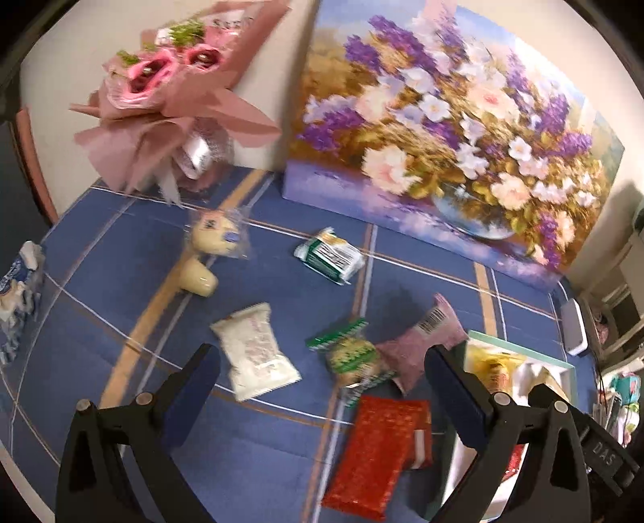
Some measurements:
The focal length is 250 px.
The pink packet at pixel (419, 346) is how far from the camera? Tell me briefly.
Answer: Around 229 millimetres.
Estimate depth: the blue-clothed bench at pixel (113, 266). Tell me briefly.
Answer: Roughly 265 millimetres.
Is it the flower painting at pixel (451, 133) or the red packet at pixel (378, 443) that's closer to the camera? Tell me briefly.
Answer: The red packet is closer to the camera.
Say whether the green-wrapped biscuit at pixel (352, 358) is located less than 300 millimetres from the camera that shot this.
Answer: Yes
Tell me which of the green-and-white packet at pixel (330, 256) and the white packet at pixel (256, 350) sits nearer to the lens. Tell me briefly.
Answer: The closer one is the white packet.
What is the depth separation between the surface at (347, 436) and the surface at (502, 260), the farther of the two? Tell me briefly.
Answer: About 162 millimetres further away.
